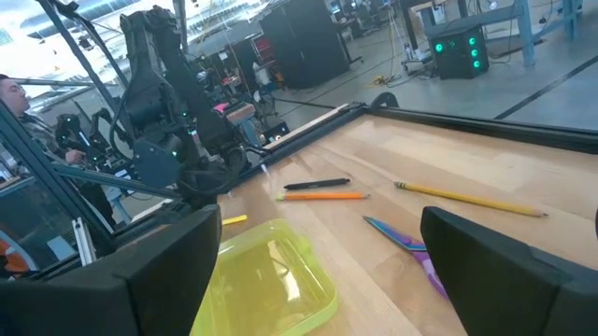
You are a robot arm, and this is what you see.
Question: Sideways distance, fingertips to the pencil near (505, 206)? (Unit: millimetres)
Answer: right 213

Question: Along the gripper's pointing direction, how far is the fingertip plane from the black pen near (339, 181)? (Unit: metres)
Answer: 0.391

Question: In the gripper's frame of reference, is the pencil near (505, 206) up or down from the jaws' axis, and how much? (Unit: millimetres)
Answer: down 99

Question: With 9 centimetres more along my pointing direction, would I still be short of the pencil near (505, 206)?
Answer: yes

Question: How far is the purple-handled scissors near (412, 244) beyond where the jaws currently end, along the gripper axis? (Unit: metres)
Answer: 0.187

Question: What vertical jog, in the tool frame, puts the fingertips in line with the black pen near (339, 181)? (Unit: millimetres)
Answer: down 154

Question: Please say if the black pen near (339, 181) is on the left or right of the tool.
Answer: right

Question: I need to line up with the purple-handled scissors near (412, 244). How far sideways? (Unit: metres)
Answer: right 0.115

